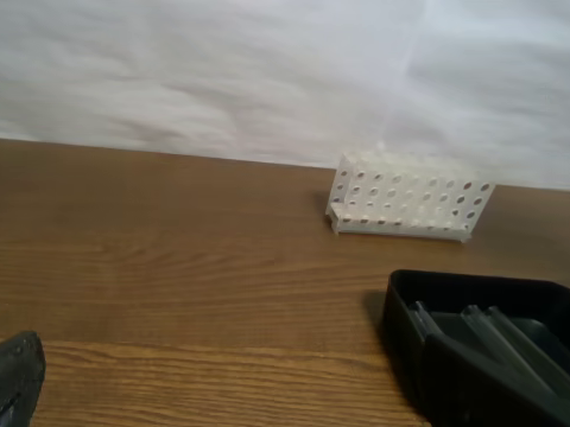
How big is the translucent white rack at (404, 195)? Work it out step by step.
Real size ≈ 18.7 cm
Opposite edges: (332, 190), (486, 201)
Apparent size = √((486 - 332)² + (201 - 190)²) = 154 px
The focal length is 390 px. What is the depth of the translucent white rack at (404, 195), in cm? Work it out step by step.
Distance from the camera = focal length × real size / apparent size = 390 × 18.7 / 154 = 47.4 cm
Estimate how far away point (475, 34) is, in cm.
54.8
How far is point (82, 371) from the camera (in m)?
0.276
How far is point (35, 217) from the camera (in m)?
0.431
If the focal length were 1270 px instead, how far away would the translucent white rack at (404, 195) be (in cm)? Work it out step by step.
Distance from the camera = focal length × real size / apparent size = 1270 × 18.7 / 154 = 154.2 cm
